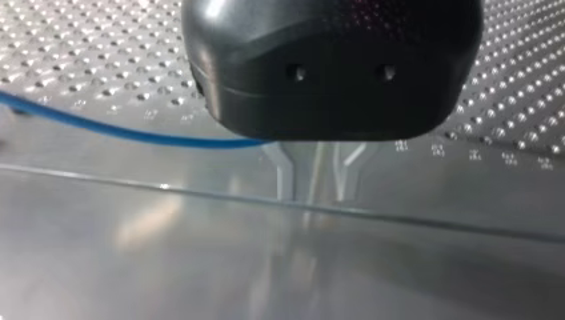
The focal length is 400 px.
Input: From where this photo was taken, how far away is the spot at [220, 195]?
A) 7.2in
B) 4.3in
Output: A
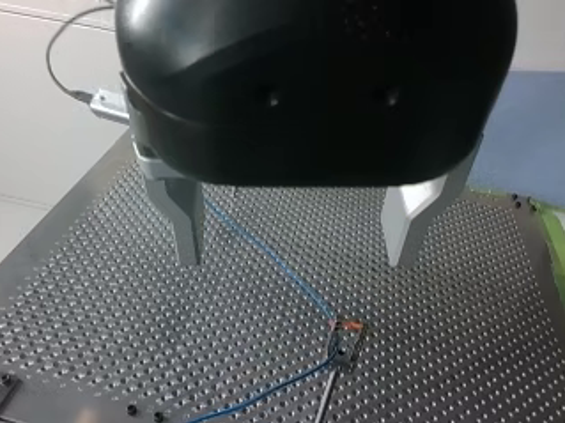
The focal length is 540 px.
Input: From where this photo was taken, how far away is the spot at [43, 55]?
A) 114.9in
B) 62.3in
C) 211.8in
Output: B
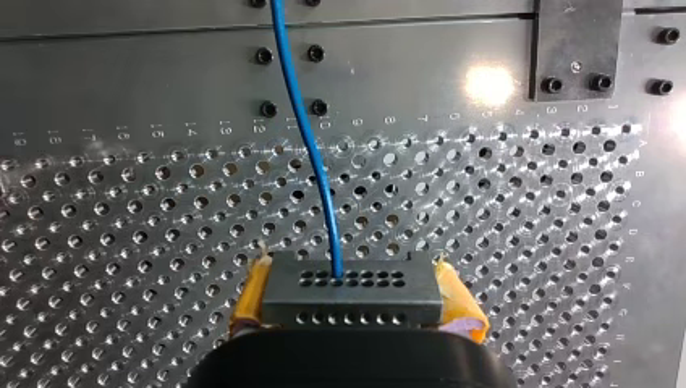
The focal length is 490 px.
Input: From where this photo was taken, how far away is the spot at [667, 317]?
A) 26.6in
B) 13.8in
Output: B
